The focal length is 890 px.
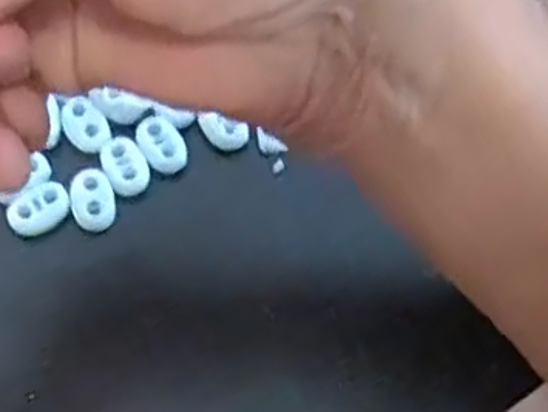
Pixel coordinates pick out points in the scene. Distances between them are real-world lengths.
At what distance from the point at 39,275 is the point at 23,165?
104 millimetres

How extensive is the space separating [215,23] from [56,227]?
13.4cm

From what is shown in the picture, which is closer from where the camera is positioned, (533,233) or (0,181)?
(0,181)

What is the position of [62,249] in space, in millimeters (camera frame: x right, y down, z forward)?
(-74, 15, 307)

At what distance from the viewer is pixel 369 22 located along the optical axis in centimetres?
21.0

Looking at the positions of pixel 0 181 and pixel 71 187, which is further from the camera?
pixel 71 187

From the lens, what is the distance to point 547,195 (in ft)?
0.759

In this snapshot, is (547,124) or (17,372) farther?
(17,372)

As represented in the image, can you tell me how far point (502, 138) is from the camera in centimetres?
22.6

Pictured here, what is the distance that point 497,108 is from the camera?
0.223 meters

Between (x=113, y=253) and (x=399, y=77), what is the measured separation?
0.433 ft

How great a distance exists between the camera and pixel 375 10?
209 mm

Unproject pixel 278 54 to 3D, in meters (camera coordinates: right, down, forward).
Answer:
(0.001, -0.034, 0.208)

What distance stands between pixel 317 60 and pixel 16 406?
6.13 inches

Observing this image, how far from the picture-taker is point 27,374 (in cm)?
29.0

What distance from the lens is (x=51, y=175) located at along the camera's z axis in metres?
0.315

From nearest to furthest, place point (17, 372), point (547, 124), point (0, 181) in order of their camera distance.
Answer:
1. point (0, 181)
2. point (547, 124)
3. point (17, 372)

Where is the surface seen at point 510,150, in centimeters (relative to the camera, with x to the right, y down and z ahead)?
(5.8, -1.3, 22.7)

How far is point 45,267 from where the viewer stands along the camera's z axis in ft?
0.997

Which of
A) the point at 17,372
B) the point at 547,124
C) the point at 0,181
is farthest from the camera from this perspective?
the point at 17,372

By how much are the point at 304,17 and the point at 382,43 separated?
0.070 ft

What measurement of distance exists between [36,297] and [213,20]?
14.2 centimetres

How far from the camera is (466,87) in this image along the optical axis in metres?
0.222
